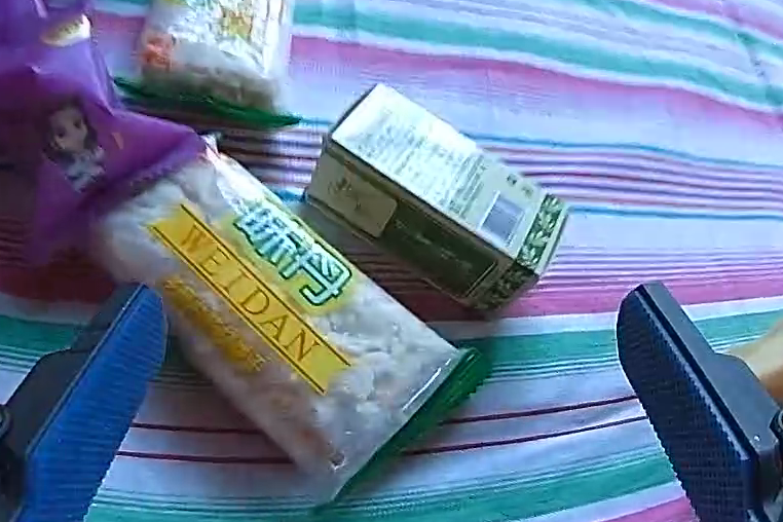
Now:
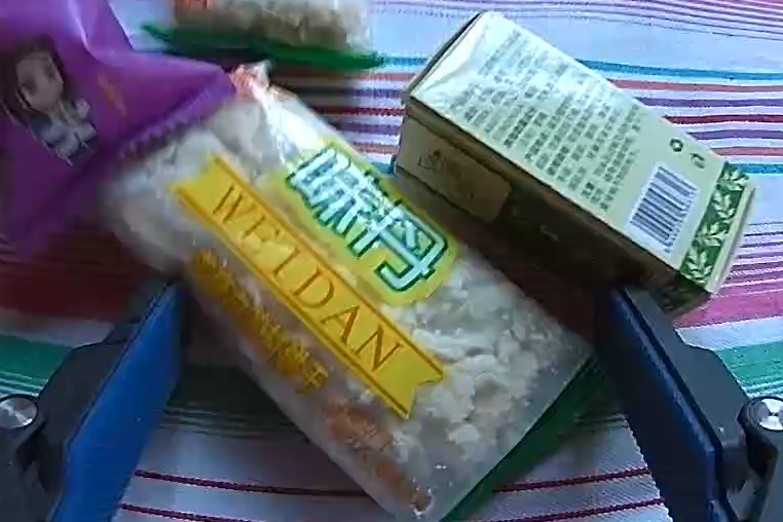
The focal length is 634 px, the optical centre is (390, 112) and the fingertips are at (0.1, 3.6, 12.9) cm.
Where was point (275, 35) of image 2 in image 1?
[219, 95]
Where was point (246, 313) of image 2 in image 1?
[204, 316]
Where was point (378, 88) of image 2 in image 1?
[292, 140]
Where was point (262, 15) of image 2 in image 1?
[211, 79]
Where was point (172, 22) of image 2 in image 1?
[139, 78]
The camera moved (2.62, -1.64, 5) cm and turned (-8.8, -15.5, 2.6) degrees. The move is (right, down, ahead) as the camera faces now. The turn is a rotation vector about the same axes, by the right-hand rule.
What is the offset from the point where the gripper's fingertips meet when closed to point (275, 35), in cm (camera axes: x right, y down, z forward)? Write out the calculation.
Same point in image 1: (219, 95)
Lens distortion: small
Corrected for the turn = (219, 95) rotated by (8.8, 15.5, -2.6) degrees = (391, 2)
Shift in x = 391 - 275 = 116 px
Pixels from centre = 391 - 390 = 1 px
Depth = (focal length × move right - pixels from centre × move ahead) / shift = (634 × 2.62 - 1 × 5) / 116 = (1661.08 - 5) / 116 = 1656.08 / 116 = 14.3 cm
Right of the camera = (x - centre x) × depth / focal length = (275 - 390) × 14.3 / 634 = -2.6 cm
Down from the camera = (y - centre y) × depth / focal length = (35 - 112) × 14.3 / 634 = -1.7 cm
Offset = (right, down, depth) - fingertips = (-2.6, -1.7, 14.3) - (0.1, 3.6, 12.9) = (-2.7, -5.3, 1.4) cm
Between the fingers? no
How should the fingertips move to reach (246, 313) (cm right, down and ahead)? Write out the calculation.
Same point in image 1: (204, 316)
Lens distortion: noticeable, but triangulation still works here
Corrected for the turn = (204, 316) rotated by (8.8, 15.5, -2.6) degrees = (391, 211)
Shift in x = 391 - 246 = 145 px
Pixels from centre = 391 - 390 = 1 px
Depth = (focal length × move right - pixels from centre × move ahead) / shift = (634 × 2.62 - 1 × 5) / 145 = (1661.08 - 5) / 145 = 1656.08 / 145 = 11.4 cm
Right of the camera ≈ -2.7 cm
Down from the camera ≈ 3.8 cm
Offset = (right, down, depth) - fingertips = (-2.7, 3.8, 11.4) - (0.1, 3.6, 12.9) = (-2.8, 0.2, -1.5) cm
Between the fingers? maybe
